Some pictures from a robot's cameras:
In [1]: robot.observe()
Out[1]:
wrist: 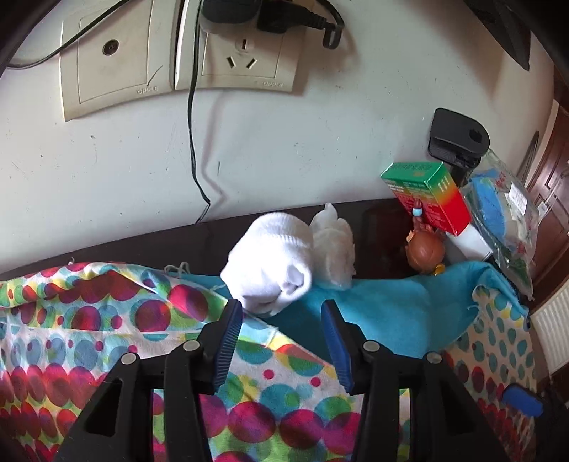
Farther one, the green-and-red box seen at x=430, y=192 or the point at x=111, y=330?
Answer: The green-and-red box seen at x=430, y=192
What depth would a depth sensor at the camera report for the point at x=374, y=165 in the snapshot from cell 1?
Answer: About 23.7 cm
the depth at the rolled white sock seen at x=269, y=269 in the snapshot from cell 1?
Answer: About 11.4 cm
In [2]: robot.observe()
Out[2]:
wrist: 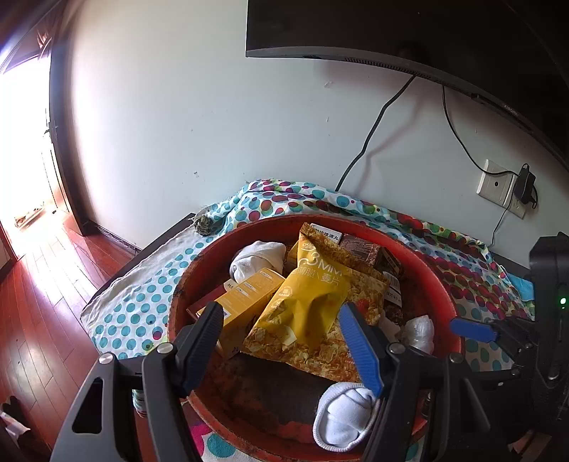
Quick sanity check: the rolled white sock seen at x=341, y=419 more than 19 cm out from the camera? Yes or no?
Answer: No
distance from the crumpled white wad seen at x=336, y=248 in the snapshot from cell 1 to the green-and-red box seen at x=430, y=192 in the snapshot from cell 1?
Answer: About 11.2 cm
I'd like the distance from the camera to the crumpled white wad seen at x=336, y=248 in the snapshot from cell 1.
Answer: About 14.2 cm
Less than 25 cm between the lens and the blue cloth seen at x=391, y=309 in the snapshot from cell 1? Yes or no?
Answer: Yes
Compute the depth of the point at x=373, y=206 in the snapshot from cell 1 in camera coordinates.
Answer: About 26.6 cm
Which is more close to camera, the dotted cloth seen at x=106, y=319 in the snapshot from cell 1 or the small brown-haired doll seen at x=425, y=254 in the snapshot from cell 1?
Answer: The dotted cloth
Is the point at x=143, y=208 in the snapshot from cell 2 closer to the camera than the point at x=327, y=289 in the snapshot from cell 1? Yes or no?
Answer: No
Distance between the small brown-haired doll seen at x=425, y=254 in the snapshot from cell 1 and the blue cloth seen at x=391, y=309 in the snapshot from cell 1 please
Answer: About 8.0 cm
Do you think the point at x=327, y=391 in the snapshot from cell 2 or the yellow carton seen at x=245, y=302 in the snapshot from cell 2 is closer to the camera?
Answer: The point at x=327, y=391 in the snapshot from cell 2
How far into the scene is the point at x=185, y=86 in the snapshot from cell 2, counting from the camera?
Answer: About 45.2 cm
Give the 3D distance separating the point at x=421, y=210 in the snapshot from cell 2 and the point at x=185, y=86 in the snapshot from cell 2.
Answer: About 69.5 cm
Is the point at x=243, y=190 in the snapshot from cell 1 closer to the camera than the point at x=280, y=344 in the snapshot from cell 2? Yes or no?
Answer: No
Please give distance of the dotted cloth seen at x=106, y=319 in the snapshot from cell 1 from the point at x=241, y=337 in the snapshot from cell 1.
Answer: About 10.3 cm
